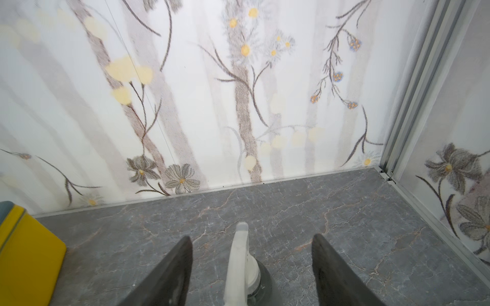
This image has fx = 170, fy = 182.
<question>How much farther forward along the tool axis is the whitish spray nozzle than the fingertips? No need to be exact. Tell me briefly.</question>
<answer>That'd be 2 centimetres.</answer>
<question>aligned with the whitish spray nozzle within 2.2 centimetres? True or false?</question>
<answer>False.</answer>
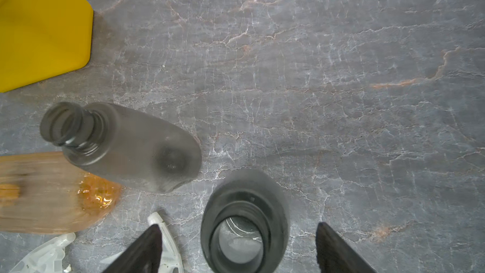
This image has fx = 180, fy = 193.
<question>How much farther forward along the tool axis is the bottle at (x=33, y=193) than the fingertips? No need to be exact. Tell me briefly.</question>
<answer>That'd be 15 centimetres.</answer>
